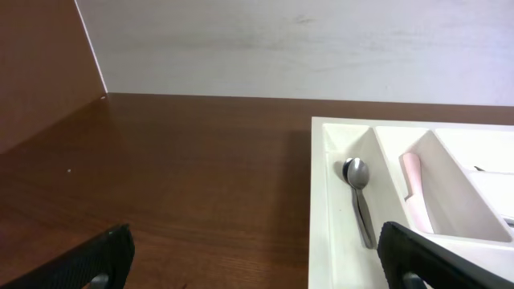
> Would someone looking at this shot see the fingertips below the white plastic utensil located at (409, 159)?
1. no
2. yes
2
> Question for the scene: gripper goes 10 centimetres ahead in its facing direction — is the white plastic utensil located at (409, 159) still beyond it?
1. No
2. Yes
2
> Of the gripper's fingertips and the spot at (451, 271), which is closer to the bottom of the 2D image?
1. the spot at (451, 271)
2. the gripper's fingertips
1
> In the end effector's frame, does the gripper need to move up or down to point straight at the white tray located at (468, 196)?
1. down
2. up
1
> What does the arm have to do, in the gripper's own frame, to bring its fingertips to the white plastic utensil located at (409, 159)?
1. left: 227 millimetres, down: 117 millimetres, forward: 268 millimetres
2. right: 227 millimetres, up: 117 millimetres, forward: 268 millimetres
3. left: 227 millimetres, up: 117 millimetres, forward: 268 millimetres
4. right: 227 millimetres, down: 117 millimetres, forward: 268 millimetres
4
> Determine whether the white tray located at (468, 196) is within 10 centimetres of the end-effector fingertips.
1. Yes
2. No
2
